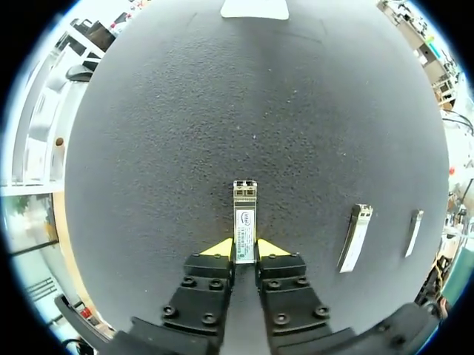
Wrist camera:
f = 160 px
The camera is 10 cm above the table.
